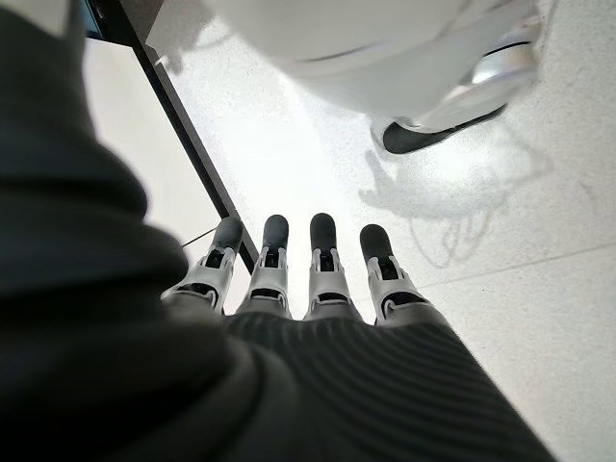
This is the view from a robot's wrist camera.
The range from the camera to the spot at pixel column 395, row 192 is 59.8 cm.
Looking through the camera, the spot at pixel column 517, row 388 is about 59.5 cm away.
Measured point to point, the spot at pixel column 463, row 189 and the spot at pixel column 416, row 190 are 7.8 cm apart.
